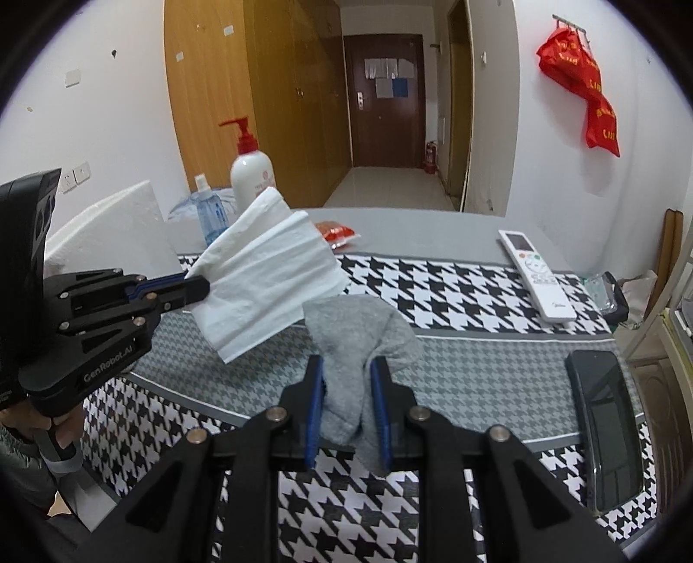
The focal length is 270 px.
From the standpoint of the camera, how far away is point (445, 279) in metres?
0.30

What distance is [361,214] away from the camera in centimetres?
44.8

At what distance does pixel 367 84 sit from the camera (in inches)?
105.76

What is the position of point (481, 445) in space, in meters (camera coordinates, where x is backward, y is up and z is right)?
(-0.063, -0.046, 0.041)

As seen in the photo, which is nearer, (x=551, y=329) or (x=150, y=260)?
(x=551, y=329)

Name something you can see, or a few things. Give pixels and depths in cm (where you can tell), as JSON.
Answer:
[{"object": "black phone", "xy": [604, 429]}, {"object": "white remote control", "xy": [537, 277], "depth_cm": 25.7}, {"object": "grey tabletop", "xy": [433, 230], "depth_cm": 39.0}]

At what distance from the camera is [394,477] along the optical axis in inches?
5.70

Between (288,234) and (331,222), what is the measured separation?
20.7cm

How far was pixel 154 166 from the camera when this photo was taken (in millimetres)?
1079

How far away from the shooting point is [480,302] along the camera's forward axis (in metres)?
0.26

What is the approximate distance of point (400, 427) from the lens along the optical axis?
0.239 ft

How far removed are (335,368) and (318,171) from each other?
2.40 metres

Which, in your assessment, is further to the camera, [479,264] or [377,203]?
[377,203]

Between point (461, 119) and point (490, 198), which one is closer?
point (490, 198)

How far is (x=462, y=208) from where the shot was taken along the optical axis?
1.91 m

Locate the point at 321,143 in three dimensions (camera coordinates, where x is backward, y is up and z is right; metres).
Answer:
(-2.163, 1.401, -0.238)

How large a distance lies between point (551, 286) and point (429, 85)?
11.978 feet

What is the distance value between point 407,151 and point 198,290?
378.0 cm
